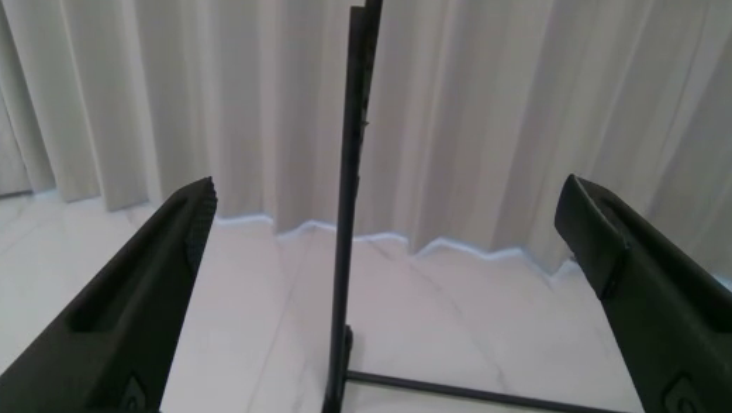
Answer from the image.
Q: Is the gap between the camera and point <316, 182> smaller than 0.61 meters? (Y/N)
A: N.
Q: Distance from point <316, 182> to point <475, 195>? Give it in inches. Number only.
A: 18.7
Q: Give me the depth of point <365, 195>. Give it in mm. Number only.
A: 1352
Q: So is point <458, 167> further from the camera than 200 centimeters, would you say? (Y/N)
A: N.
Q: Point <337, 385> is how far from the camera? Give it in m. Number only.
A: 0.849
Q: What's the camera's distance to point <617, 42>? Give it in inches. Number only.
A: 42.7
